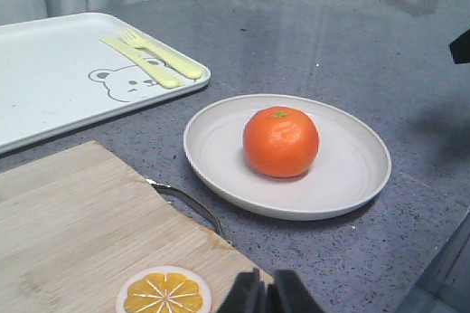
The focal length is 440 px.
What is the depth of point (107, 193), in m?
0.352
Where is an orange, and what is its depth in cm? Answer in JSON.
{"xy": [281, 141], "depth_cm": 38.8}
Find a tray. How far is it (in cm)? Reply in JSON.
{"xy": [40, 81], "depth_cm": 50.6}
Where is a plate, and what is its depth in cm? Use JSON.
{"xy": [355, 173], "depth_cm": 43.8}
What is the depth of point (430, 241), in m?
0.379
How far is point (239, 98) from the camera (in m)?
0.482
